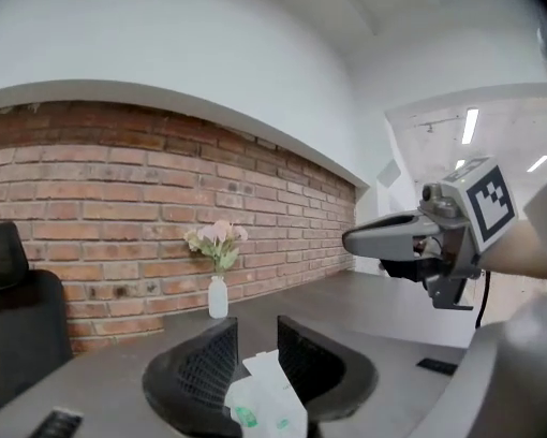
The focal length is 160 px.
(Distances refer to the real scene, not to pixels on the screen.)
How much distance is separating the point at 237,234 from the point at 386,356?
52.1 cm

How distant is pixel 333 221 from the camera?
1.083 meters

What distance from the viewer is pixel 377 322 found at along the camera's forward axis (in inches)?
16.09

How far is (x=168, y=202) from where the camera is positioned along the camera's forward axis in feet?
1.514

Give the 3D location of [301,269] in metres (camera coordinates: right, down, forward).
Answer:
(0.158, 0.275, 0.848)

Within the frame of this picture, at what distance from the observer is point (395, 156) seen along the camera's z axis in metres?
1.182

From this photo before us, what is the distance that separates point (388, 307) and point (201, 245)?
70.8cm

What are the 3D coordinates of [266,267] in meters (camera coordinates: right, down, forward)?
(-0.029, 0.217, 0.696)

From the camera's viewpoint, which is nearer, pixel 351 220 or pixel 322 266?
pixel 322 266

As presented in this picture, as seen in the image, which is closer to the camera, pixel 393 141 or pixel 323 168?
pixel 323 168

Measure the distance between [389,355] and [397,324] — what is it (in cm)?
16.9

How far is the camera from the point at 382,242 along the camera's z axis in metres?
0.144

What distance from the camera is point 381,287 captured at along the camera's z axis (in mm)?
738

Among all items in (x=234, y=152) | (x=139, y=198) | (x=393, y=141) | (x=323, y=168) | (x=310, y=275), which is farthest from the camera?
(x=393, y=141)

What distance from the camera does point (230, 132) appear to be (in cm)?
62.4

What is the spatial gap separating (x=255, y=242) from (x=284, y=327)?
58.7 cm

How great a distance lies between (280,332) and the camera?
3.62 inches
